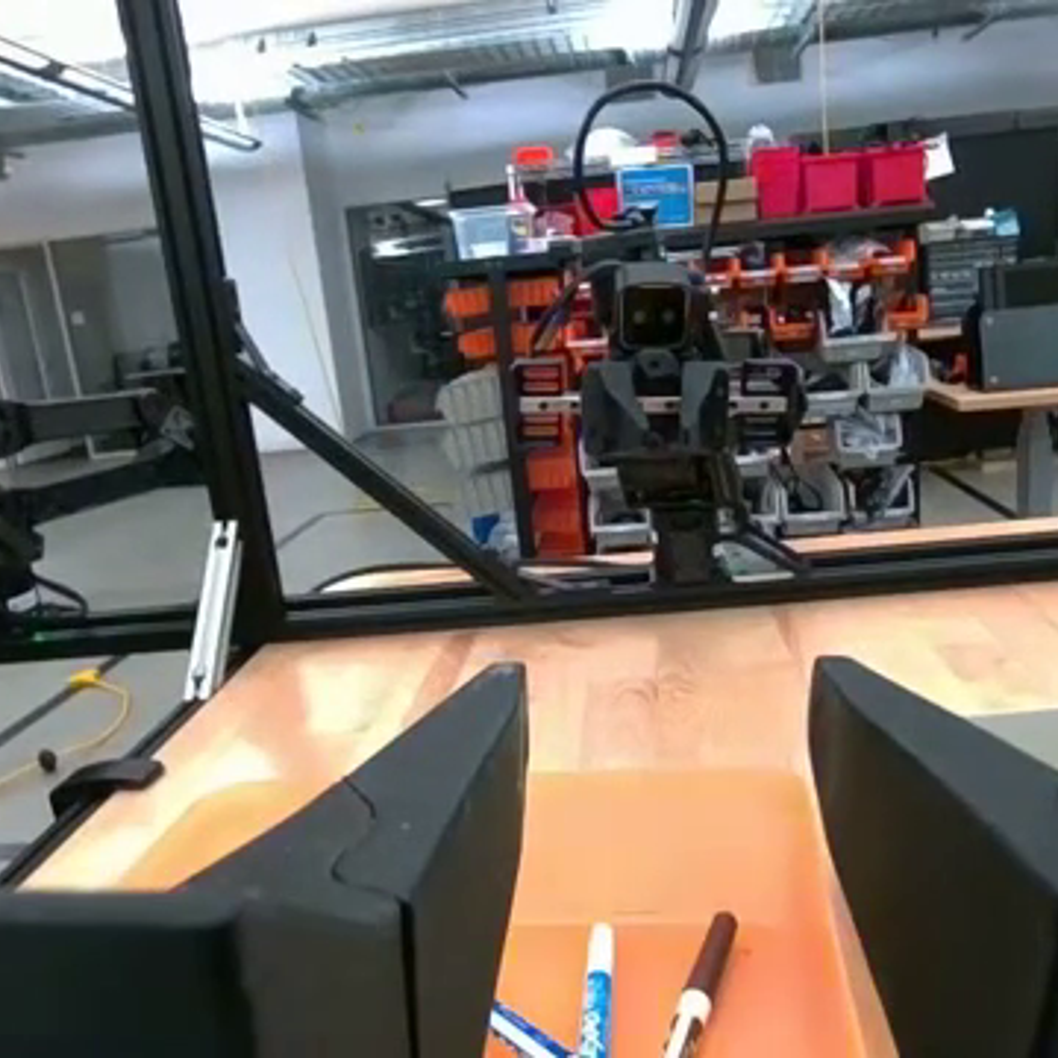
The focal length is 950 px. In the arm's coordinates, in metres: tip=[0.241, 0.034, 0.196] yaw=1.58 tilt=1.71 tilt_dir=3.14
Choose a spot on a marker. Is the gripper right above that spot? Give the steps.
Marker: pixel (703, 980)
Going straight down, the gripper lands: below the image
Offset right in the image ≈ 0.015 m
Offset up in the image ≈ 0.199 m
Image right, in the arm's axes = (cos(yaw), sin(yaw)) = (cos(1.58), sin(1.58)) = (-0.009, 1.000)
Image up, in the arm's axes = (-sin(yaw), cos(yaw)) = (-1.000, -0.009)
Move = offset right × image right + offset up × image up = 0.015 × (-0.009, 1.000) + 0.199 × (-1.000, -0.009) = (-0.199, 0.013) m
Target = tip + move = (0.241, 0.034) + (-0.199, 0.013) = (0.042, 0.047) m
Length of the move = √((-0.199)² + 0.013²) = 0.199 m
Lined up (within 0.02 m)? 0.199 ≥ 0.02, so no
